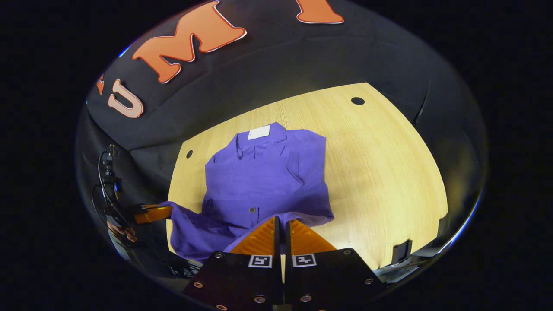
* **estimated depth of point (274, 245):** 0.088 meters.
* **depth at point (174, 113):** 0.486 meters.
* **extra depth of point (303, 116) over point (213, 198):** 0.093 meters.
